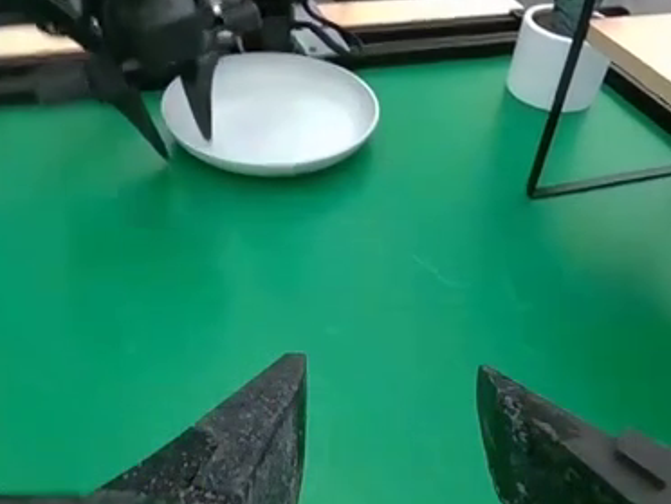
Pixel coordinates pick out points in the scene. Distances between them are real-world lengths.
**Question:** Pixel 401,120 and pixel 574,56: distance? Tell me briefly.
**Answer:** I'd say 18.1 centimeters.

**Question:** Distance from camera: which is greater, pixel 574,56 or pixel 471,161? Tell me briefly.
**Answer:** Pixel 471,161, it's more distant.

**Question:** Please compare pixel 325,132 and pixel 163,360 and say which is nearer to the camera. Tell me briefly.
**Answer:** It's pixel 163,360.

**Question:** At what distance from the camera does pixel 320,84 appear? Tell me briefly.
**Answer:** Its depth is about 57.8 centimeters.

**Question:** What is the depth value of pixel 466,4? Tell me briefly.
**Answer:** Estimated at 77.2 centimeters.

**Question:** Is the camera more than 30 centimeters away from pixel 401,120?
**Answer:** Yes

